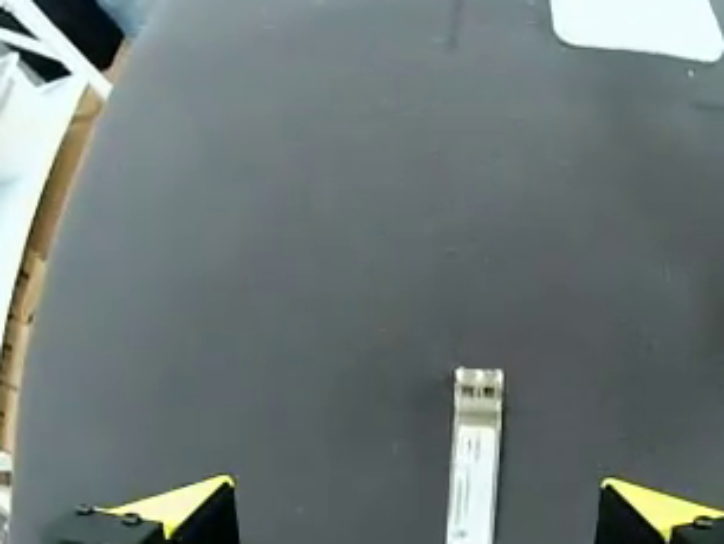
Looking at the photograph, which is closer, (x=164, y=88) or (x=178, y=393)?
(x=178, y=393)

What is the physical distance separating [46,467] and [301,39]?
22.5cm

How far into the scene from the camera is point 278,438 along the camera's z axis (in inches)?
6.18

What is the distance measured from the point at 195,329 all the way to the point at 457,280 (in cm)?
9.7

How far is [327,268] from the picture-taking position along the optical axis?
0.17 m

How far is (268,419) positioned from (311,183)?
0.288ft

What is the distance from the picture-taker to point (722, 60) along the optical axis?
16.5 cm

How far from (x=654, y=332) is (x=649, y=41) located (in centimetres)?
13.0

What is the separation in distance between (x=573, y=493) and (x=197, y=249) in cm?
16.0

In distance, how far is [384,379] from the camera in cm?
15.6

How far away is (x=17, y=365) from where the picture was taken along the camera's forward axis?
3.526 feet

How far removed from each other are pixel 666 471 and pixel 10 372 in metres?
1.42

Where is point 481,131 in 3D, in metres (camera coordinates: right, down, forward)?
(0.044, -0.053, 0.178)

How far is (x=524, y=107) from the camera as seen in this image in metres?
0.18

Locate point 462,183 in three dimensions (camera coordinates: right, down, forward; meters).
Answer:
(0.035, -0.032, 0.173)

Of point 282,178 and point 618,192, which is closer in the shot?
point 618,192

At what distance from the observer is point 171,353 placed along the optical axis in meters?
0.18

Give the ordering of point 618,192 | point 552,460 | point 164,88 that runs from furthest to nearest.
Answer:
point 164,88 > point 618,192 > point 552,460

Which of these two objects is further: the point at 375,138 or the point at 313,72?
the point at 313,72

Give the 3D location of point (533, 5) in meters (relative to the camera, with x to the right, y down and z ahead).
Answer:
(0.075, -0.124, 0.195)

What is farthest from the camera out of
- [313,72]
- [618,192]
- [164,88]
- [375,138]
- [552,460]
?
[164,88]

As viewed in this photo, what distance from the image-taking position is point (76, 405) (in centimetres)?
18.0

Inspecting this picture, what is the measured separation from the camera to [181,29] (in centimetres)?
24.6
